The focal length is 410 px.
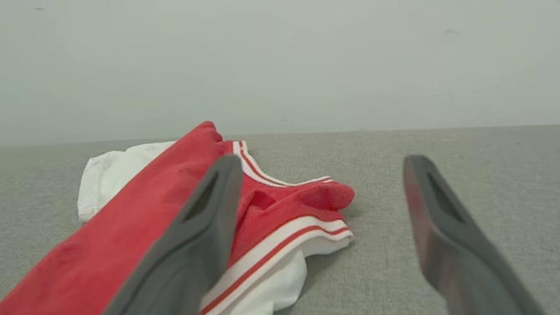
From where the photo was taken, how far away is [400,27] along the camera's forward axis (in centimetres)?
59.2

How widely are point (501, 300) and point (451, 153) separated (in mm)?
361

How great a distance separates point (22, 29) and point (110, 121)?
205mm

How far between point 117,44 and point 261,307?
0.592m

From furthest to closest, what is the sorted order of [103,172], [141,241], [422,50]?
1. [422,50]
2. [103,172]
3. [141,241]

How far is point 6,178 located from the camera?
48.5 cm

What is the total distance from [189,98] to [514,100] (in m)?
0.534

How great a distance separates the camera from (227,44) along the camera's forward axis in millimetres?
658

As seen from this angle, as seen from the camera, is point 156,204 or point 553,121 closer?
point 156,204

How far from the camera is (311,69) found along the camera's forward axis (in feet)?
2.135

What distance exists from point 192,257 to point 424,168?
0.187ft

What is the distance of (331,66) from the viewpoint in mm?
642

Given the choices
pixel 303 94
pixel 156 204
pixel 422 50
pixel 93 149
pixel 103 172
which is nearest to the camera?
pixel 156 204

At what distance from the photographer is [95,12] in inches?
26.57

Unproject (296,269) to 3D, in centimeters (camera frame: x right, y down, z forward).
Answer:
(1.1, 7.0, 25.8)

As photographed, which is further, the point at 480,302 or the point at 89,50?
the point at 89,50

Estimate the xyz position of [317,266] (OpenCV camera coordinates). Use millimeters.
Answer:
(26, 75, 283)

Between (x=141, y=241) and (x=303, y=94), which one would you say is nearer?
(x=141, y=241)

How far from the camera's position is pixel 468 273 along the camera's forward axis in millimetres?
72

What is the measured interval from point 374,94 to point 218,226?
59.7cm

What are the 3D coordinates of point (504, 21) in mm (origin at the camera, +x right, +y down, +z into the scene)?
(326, -199, 558)

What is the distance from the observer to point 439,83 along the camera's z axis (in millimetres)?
620

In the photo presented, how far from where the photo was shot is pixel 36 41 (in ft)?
2.365
